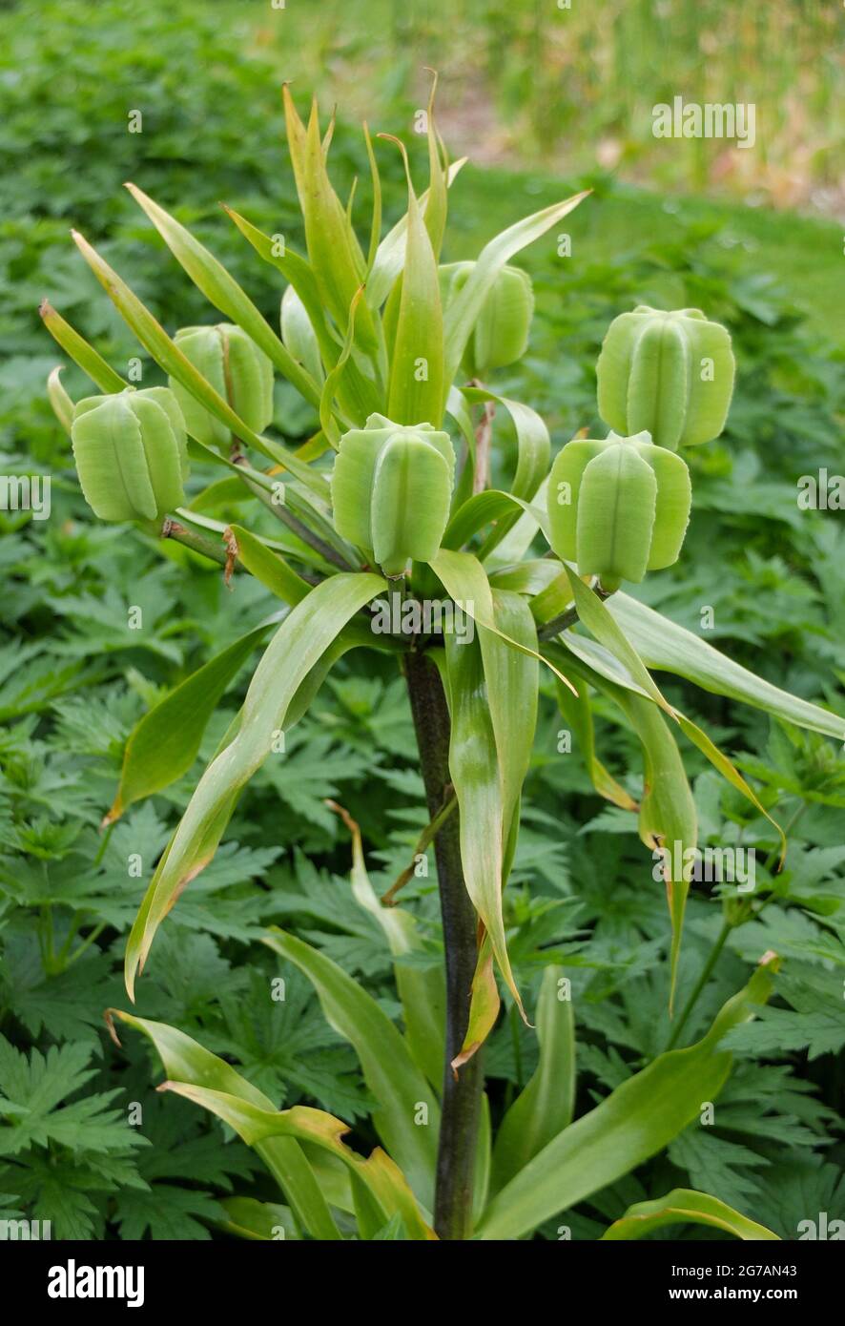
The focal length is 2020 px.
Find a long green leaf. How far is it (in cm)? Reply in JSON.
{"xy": [246, 745], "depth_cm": 51.2}
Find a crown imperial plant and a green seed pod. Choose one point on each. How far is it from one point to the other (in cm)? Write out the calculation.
Crown imperial plant: at (464, 684), depth ≈ 54.2 cm
Green seed pod: at (393, 490), depth ≈ 50.0 cm
Difference across the image ≈ 5.2 cm
Depth difference = 54.2 - 50.0 = 4.2 cm
Distance = √(difference across the image² + depth difference²) = √(5.2² + 4.2²) = 6.7 cm
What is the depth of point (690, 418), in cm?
54.2
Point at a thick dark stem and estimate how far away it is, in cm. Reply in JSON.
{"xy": [458, 963], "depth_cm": 59.2}
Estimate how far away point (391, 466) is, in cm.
49.8
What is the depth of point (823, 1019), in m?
0.633
